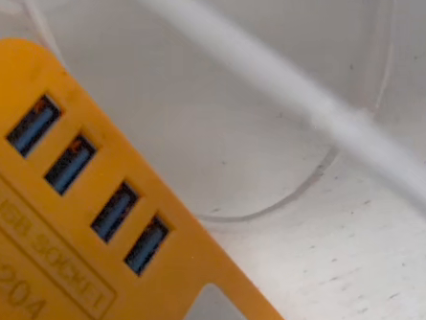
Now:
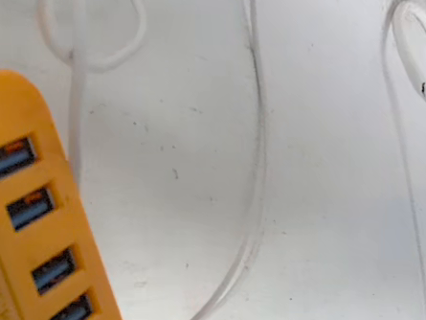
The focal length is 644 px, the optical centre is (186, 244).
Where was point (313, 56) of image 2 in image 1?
out of view
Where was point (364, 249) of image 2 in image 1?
out of view
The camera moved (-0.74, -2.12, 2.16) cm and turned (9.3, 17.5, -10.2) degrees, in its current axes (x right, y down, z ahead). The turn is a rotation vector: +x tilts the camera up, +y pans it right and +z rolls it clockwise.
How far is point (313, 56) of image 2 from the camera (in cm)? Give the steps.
Match in image 1: out of view, so can't triangulate
Estimated depth ≈ 31.2 cm
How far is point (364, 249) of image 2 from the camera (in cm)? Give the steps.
Match in image 1: out of view, so can't triangulate
Estimated depth ≈ 34.2 cm
